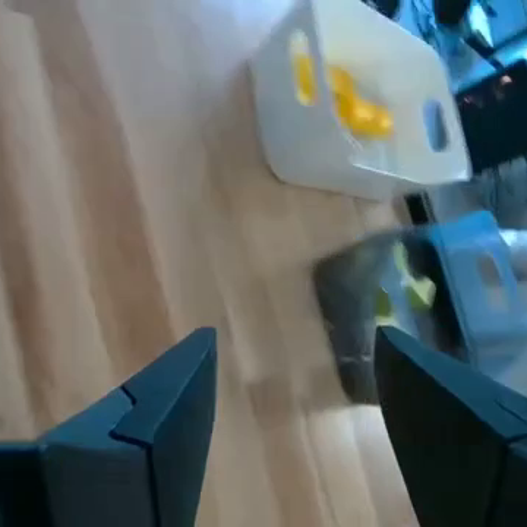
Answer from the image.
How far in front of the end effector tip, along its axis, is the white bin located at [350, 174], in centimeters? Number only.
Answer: 27.9
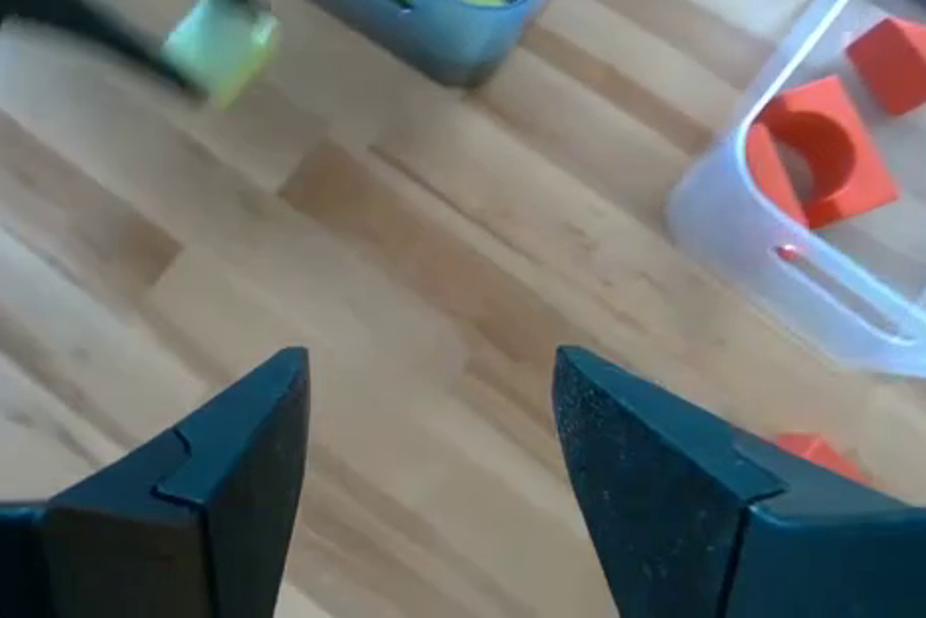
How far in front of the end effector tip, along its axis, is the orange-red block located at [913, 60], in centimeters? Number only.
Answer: 20.6
